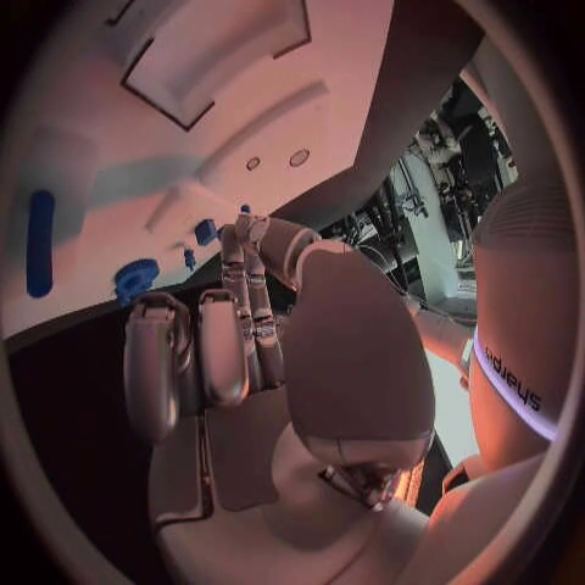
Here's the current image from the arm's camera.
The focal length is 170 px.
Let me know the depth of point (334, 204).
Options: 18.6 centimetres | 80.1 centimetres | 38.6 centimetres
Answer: 38.6 centimetres
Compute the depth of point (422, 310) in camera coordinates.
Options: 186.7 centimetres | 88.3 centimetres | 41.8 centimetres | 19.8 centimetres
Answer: 41.8 centimetres
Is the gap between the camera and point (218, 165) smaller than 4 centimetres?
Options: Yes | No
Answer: No
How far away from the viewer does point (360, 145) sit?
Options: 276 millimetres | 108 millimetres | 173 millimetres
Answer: 173 millimetres
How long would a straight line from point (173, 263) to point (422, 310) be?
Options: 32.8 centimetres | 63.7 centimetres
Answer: 63.7 centimetres
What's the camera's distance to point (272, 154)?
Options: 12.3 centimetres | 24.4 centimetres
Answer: 12.3 centimetres
